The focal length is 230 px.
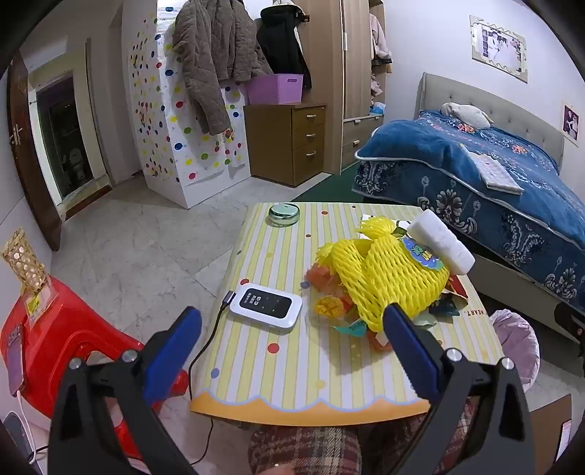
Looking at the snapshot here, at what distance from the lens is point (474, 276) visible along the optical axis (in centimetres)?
62.6

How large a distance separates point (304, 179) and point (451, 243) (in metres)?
1.476

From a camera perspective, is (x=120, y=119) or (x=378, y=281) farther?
(x=120, y=119)

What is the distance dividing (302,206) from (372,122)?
1.922 metres

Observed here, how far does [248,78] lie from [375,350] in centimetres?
159.9

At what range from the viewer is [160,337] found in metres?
0.078

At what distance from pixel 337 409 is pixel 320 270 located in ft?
0.707

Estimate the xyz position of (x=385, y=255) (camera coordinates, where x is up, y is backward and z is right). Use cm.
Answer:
(-1.0, -24.8, 11.0)

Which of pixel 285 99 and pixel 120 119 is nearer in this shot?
pixel 285 99

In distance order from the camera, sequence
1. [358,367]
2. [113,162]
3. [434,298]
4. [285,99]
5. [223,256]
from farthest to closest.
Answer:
[113,162] → [285,99] → [223,256] → [358,367] → [434,298]

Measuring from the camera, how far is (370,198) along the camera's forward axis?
781mm

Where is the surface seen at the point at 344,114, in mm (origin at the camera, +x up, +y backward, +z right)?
(993, -1439, 397)

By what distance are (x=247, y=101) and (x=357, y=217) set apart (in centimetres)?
142.3

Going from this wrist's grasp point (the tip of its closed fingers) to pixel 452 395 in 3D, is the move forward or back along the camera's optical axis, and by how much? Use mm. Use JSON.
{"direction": "back", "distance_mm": 88}

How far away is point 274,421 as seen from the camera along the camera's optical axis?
0.638ft

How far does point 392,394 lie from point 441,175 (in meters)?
0.596

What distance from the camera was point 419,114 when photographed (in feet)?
6.207

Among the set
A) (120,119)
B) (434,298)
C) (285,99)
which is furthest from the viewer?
(120,119)

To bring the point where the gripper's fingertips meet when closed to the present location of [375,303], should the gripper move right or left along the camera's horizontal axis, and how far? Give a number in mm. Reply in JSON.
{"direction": "right", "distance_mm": 88}

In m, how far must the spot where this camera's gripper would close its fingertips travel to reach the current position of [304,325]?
0.183

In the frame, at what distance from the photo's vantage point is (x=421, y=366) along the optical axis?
0.065 metres

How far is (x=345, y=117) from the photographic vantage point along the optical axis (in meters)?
1.476

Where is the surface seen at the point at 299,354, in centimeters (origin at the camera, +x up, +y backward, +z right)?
(-13.6, -26.2, 1.0)

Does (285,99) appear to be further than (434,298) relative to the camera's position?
Yes

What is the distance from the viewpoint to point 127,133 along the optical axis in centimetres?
197.2

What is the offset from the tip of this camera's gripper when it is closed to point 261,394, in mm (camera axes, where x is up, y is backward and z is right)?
(-137, -92, -35)

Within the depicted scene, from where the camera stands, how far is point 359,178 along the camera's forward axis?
0.724 metres
